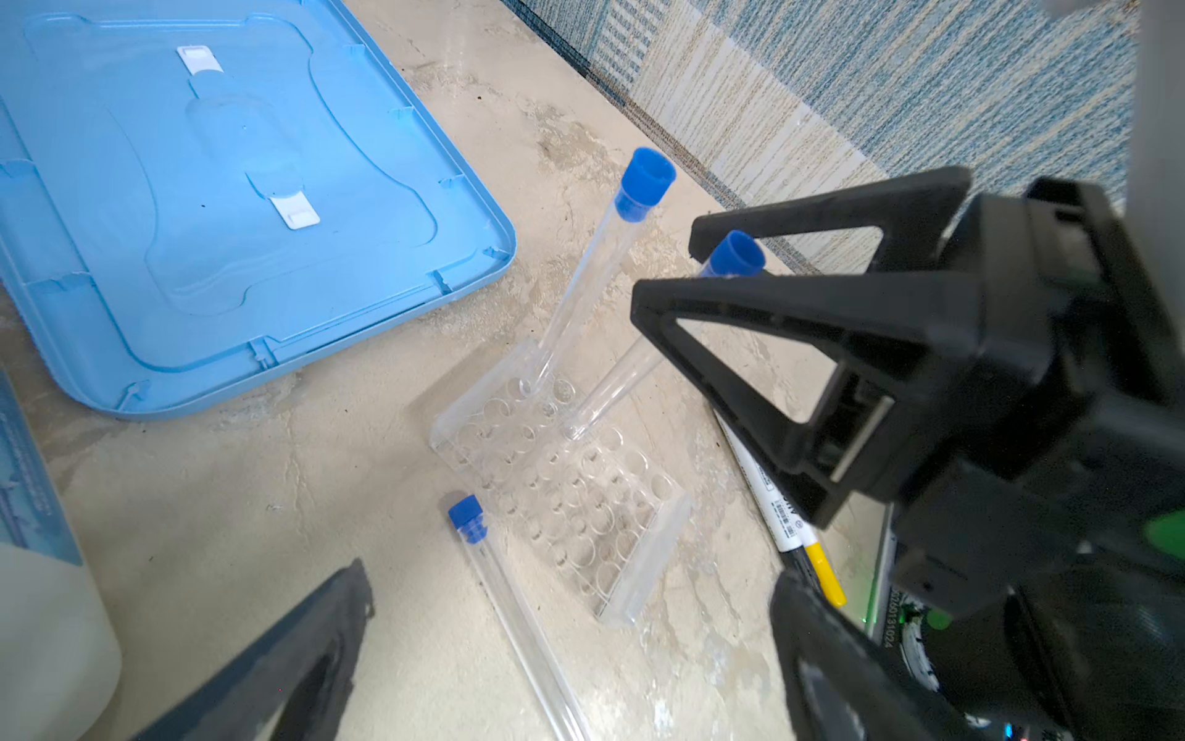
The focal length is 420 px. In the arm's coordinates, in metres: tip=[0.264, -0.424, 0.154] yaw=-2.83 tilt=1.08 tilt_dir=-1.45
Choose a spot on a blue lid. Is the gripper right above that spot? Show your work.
Blue lid: pixel (738, 258)
Where the gripper would land: (470, 628)
Offset right in the picture ~ 0.051 m
Offset up in the picture ~ 0.090 m
Picture right, in the arm's axes = (cos(yaw), sin(yaw)) = (cos(-2.83), sin(-2.83)) = (-0.952, -0.307)
Picture up, in the arm's axes = (-sin(yaw), cos(yaw)) = (0.307, -0.952)
Move = offset right * picture right + offset up * picture up = 0.051 * (-0.952, -0.307) + 0.090 * (0.307, -0.952) = (-0.021, -0.101) m
Target = tip + move = (0.264, -0.424) + (-0.021, -0.101) = (0.243, -0.525) m
Distance to move = sqrt((-0.021)**2 + (-0.101)**2) = 0.103 m
Lined up (within 0.02 m)? 0.103 >= 0.02, so no
